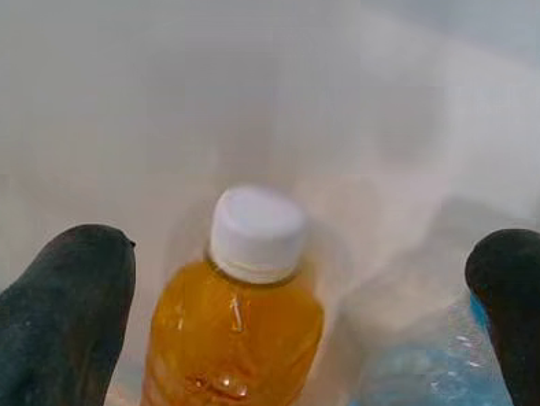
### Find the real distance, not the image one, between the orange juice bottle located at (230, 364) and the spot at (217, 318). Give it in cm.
1.4 cm.

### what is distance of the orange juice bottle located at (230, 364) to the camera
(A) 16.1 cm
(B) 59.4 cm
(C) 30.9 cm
(A)

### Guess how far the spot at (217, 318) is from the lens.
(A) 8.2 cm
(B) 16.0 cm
(B)

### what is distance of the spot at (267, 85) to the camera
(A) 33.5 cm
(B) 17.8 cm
(B)

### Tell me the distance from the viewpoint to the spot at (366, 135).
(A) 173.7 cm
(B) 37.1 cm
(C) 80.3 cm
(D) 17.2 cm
(D)

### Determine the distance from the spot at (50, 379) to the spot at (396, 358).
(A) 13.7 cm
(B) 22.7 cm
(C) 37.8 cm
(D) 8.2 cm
(A)

